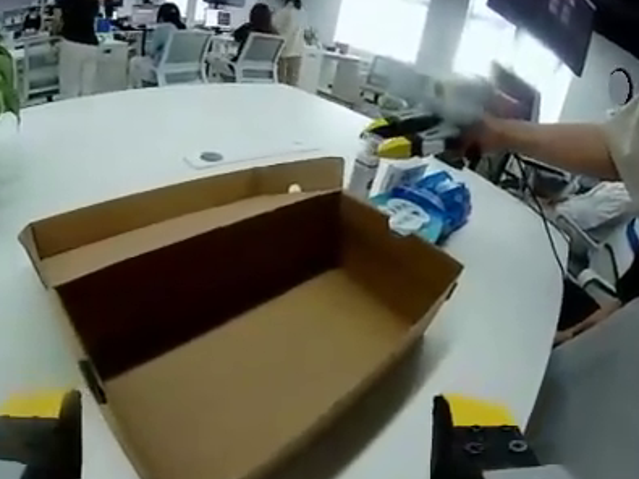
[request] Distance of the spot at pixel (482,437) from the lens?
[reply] approximately 8.1 cm
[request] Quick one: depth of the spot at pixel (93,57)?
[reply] approximately 190.0 cm
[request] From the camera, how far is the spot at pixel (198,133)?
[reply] approximately 64.0 cm
